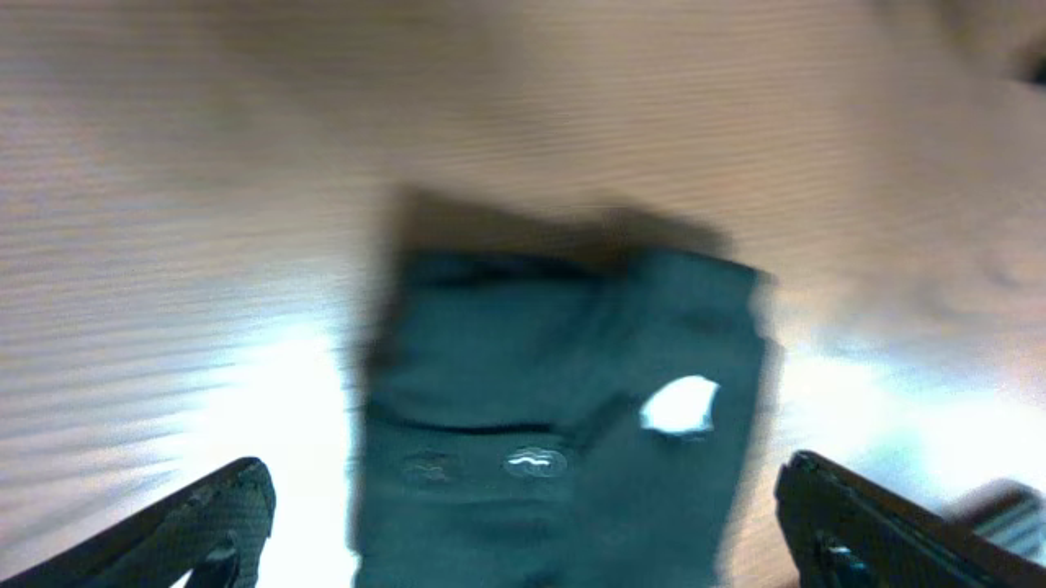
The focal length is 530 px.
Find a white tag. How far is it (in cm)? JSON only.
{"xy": [677, 409], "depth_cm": 25.2}
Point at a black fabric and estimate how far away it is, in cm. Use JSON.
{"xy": [528, 495], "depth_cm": 23.0}
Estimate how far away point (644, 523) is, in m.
0.257
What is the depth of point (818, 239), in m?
0.322
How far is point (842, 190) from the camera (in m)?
0.326
